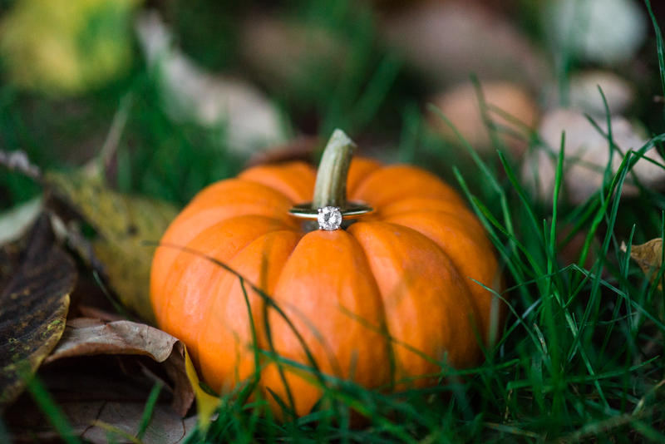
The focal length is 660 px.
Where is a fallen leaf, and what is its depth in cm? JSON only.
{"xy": [117, 233], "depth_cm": 18.4}
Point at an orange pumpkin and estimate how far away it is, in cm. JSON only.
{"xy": [327, 280], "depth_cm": 12.7}
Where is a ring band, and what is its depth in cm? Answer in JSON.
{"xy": [345, 212], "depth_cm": 14.9}
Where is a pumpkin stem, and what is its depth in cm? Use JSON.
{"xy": [333, 172], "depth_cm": 15.5}
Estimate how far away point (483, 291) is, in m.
0.139
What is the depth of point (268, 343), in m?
0.125
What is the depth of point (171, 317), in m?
0.139
